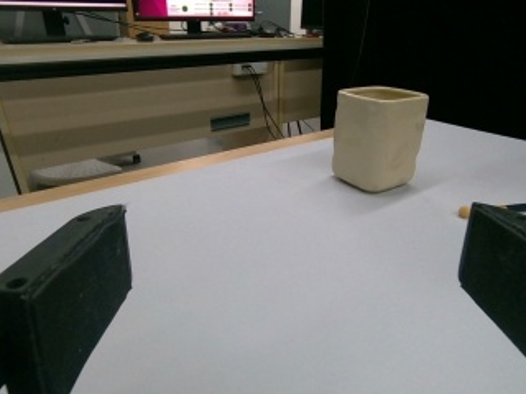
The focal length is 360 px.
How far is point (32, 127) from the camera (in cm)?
125.2
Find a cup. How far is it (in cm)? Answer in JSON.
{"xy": [382, 112], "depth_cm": 37.1}
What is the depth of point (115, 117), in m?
1.402
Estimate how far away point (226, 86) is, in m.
1.589
